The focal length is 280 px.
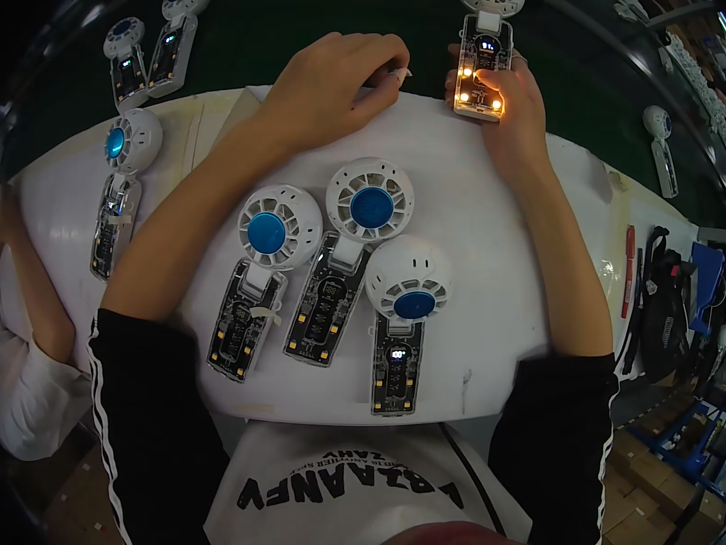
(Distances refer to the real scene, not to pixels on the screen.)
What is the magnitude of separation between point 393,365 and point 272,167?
0.623 ft

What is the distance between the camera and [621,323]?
0.927 feet

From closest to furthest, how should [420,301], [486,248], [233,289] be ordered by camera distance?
[420,301]
[233,289]
[486,248]

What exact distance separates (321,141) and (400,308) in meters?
0.131

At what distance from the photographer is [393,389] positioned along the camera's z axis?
23.3 cm

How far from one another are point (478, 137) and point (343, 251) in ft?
0.542

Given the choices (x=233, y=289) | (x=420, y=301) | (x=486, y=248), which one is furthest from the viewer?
(x=486, y=248)

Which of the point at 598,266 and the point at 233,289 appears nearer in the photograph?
the point at 233,289

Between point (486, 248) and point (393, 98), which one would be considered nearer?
point (393, 98)

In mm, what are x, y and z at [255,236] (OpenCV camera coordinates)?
(-71, -24, 174)

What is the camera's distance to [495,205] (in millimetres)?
239

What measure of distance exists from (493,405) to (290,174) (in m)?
0.322

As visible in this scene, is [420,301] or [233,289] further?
[233,289]

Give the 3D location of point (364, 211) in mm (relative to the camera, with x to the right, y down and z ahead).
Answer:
(0, -39, 178)

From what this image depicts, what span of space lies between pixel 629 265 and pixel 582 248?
0.199 m

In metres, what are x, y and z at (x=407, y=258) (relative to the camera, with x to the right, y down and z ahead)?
(0.027, -0.009, 0.171)

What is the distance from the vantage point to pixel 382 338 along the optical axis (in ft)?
0.735

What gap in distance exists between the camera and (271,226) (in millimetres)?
170

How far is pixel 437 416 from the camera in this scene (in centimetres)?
27.1

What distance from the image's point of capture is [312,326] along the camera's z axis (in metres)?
0.217

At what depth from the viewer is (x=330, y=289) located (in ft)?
0.689

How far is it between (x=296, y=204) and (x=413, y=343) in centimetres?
14.5

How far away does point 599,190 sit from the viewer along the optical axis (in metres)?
0.242
